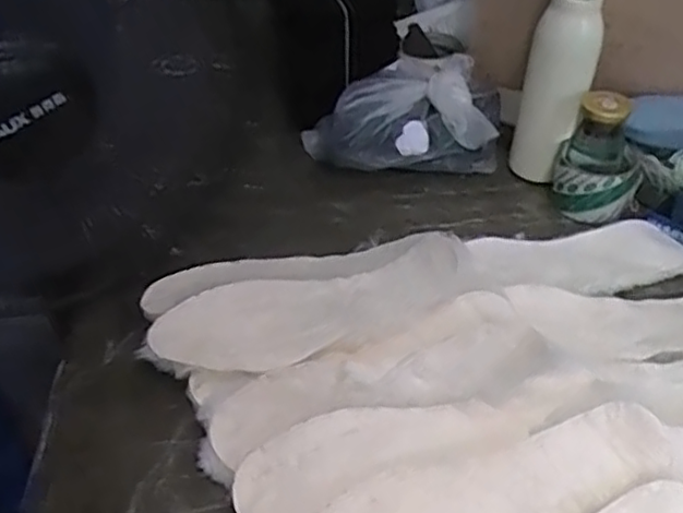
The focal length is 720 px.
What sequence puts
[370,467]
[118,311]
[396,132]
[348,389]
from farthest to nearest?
[396,132] → [118,311] → [348,389] → [370,467]

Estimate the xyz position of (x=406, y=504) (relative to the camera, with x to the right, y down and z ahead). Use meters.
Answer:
(0.044, 0.167, 0.484)

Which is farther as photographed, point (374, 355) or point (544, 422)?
point (374, 355)

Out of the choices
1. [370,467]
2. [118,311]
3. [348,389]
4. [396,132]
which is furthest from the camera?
[396,132]

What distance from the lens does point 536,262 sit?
676 millimetres

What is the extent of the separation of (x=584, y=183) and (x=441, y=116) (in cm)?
16.8

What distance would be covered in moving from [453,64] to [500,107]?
3.01 inches

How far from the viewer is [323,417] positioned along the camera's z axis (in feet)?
1.712

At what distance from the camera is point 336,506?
0.479 metres

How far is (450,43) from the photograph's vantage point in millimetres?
944

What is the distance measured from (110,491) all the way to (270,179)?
0.423 metres

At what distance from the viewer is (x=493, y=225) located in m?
0.754

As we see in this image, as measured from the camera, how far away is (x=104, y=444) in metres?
0.587

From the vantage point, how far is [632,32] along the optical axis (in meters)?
0.742

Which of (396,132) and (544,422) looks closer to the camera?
(544,422)

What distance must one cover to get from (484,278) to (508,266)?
0.148 ft

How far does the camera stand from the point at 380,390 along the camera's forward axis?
0.547 m

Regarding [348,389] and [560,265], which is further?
[560,265]

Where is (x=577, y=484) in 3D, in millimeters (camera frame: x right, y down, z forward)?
(160, 154, 488)

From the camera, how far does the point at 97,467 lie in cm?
56.8

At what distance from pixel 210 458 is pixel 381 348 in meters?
0.163

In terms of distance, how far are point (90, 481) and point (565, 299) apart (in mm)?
426

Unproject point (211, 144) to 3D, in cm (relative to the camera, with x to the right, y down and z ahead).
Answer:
(-17.4, -14.9, 95.9)
